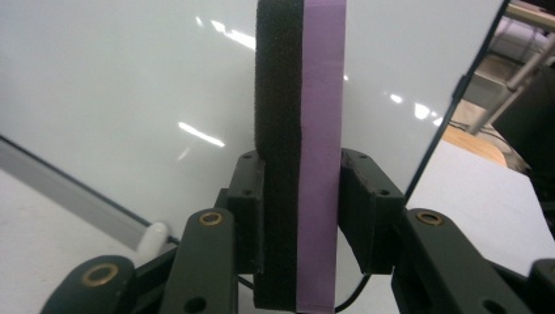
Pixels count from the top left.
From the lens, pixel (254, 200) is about 7.2 cm away.
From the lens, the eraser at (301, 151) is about 9.0 cm away.
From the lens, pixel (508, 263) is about 24.9 cm away.
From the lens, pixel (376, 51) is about 14.8 cm away.
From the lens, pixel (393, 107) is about 14.6 cm away.
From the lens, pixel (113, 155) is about 17.0 cm away.
